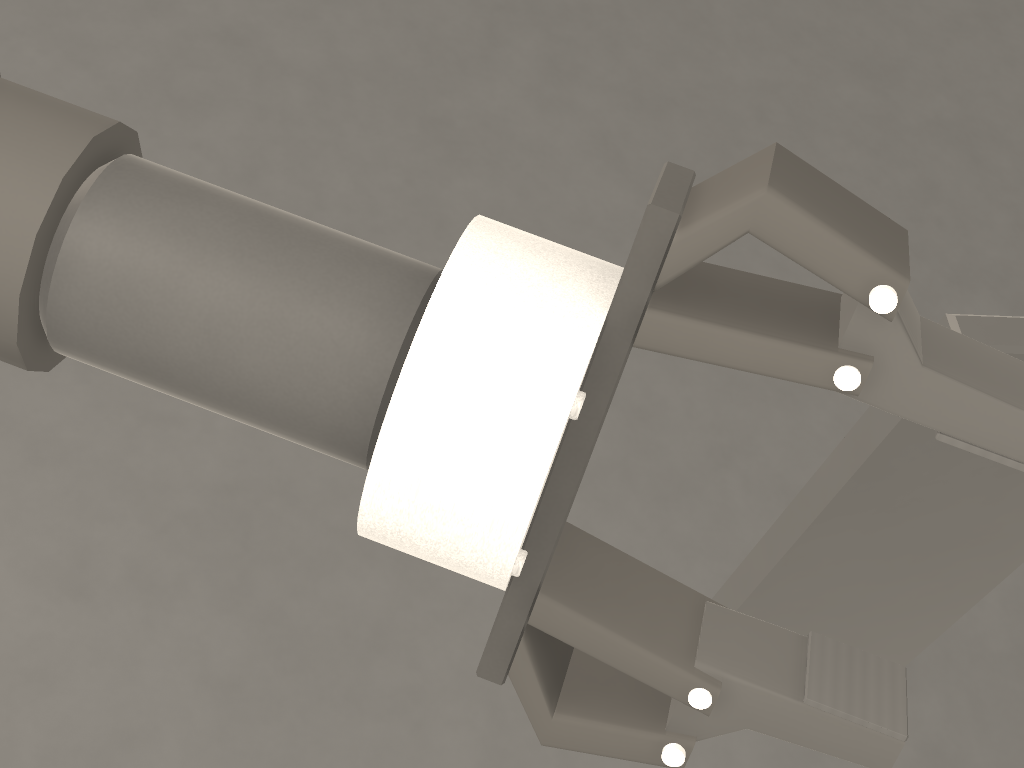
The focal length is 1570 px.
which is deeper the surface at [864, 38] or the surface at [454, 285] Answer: the surface at [864, 38]
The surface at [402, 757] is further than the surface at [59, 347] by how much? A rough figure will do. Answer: 1116 mm
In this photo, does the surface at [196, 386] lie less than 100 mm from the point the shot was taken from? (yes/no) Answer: no
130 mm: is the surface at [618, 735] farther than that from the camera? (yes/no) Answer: yes
